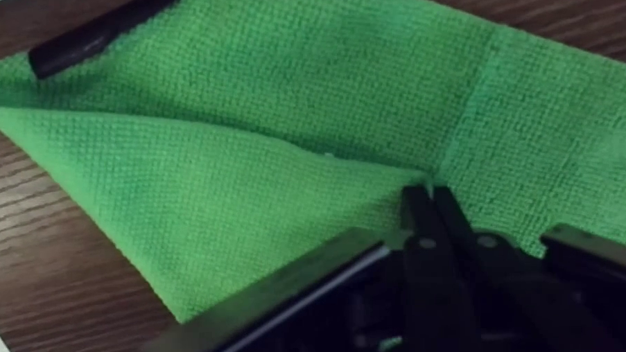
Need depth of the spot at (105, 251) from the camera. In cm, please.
19.2
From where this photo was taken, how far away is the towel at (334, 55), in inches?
6.2
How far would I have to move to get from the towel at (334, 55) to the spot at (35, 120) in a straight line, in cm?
8.9
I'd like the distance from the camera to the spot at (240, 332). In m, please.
0.095
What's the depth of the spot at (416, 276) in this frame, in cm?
10.6
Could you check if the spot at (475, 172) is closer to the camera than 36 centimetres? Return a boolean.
true
